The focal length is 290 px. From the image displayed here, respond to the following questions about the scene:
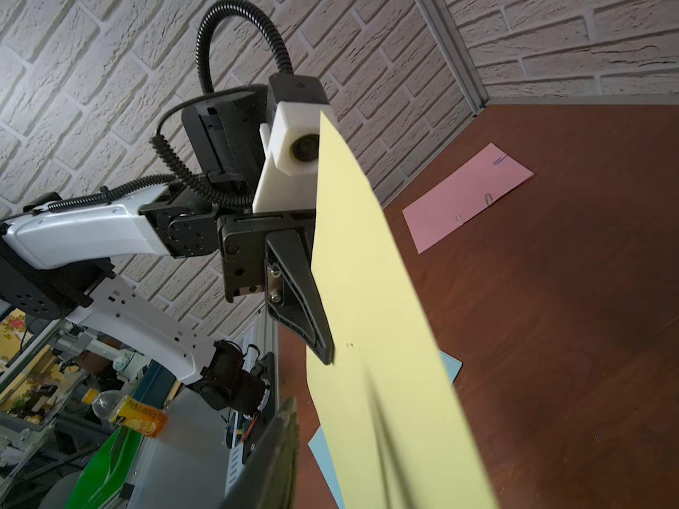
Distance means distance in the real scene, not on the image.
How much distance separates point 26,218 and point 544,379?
0.56 metres

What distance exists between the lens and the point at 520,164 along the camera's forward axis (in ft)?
1.51

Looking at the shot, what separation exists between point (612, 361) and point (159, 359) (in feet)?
1.88

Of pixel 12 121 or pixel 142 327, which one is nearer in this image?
pixel 142 327

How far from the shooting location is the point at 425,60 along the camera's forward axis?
0.65 m

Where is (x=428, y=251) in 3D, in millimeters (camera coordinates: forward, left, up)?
(494, -155, 6)

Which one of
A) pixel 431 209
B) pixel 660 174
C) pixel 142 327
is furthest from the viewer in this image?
pixel 431 209

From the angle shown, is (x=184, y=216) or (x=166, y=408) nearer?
(x=184, y=216)

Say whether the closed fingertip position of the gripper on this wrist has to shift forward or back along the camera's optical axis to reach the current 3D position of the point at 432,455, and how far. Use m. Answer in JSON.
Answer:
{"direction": "back", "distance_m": 0.031}

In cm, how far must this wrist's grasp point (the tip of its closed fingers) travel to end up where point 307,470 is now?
38.1

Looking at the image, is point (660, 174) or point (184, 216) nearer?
point (184, 216)

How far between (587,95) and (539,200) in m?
0.22

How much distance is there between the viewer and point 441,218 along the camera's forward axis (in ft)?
1.70

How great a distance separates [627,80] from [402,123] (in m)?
0.41

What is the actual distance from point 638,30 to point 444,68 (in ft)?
1.24

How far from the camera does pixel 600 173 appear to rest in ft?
1.16

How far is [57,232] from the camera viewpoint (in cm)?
30.5

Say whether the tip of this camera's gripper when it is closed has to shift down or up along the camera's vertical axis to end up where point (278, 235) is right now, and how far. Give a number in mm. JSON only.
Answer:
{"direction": "up", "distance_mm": 61}

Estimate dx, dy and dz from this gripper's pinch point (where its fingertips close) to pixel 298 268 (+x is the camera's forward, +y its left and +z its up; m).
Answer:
(0.087, 0.029, 0.041)

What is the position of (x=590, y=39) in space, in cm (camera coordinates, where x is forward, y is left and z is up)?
(39.8, -36.5, 29.0)

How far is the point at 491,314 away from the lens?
346 mm

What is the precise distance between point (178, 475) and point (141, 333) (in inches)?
14.55

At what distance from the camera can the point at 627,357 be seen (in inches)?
9.43

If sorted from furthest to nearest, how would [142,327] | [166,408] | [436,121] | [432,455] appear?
[166,408], [436,121], [142,327], [432,455]

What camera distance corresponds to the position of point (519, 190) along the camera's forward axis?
16.98 inches

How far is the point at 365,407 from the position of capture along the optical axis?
11.5 centimetres

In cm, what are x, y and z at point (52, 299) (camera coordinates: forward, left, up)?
(35.4, 34.5, -5.1)
